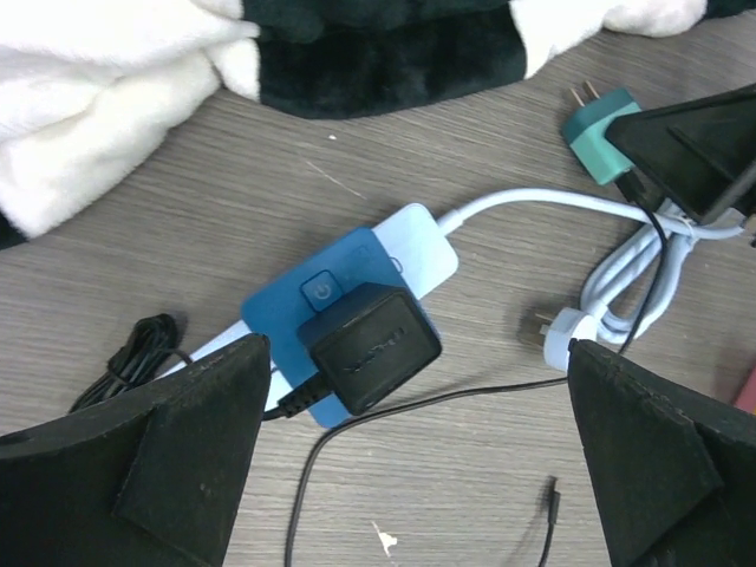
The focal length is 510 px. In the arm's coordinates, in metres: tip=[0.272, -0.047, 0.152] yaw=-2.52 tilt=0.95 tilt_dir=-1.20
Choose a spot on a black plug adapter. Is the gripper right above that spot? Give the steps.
Black plug adapter: at (372, 341)
Where the gripper would land: (414, 346)
Offset right in the image ≈ -0.012 m
Offset up in the image ≈ 0.002 m
Image right, in the arm's axes = (cos(yaw), sin(yaw)) = (cos(-2.52), sin(-2.52)) = (-0.813, -0.582)
Image up, in the arm's axes = (-sin(yaw), cos(yaw)) = (0.582, -0.813)
Move = offset right × image right + offset up × image up = -0.012 × (-0.813, -0.582) + 0.002 × (0.582, -0.813) = (0.011, 0.005) m
Goal = tip + move = (0.272, -0.047) + (0.011, 0.005) = (0.283, -0.042) m
Distance to move = √(0.011² + 0.005²) = 0.012 m
Lined up (within 0.02 m)? 0.012 < 0.02, so yes
